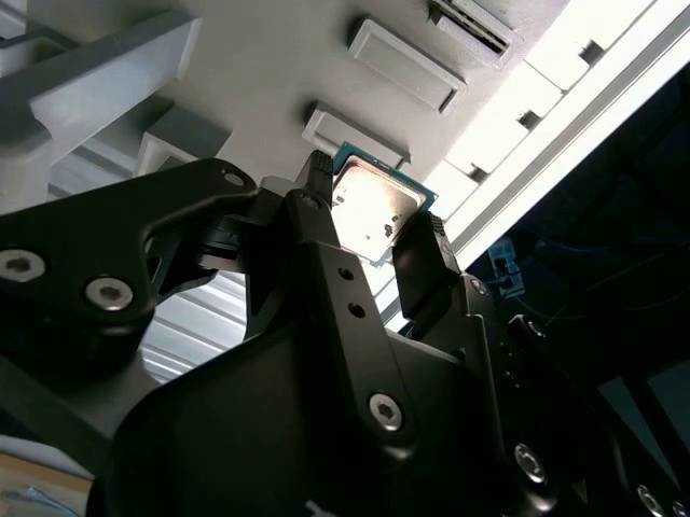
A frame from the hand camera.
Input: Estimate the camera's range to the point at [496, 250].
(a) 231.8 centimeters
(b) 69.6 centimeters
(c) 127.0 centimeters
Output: (c)
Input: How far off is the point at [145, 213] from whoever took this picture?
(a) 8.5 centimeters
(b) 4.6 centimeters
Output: (a)
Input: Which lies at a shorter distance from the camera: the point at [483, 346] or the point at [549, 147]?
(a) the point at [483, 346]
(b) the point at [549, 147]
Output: (a)
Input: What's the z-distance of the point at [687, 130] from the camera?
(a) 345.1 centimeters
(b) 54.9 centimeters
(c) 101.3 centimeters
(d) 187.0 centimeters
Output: (c)
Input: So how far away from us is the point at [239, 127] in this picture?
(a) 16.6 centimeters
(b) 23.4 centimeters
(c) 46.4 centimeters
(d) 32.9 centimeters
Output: (b)
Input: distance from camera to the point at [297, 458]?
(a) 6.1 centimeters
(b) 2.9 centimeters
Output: (a)
